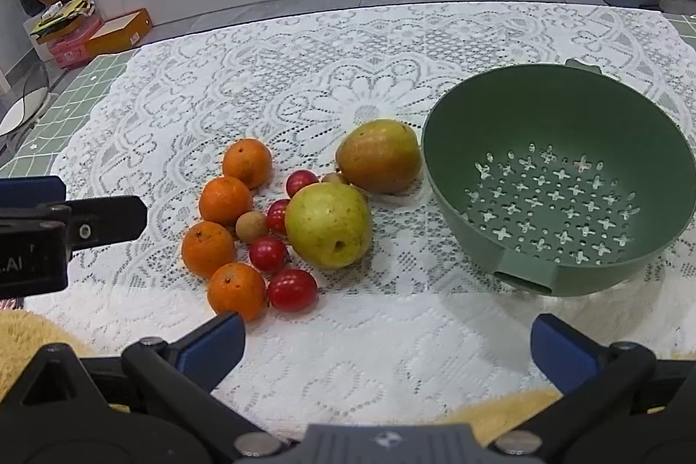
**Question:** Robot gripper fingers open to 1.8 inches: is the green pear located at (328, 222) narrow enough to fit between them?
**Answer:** no

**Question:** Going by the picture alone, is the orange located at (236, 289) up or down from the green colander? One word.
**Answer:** down

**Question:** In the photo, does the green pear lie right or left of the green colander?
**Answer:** left

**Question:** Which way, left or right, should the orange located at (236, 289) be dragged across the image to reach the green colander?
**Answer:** right

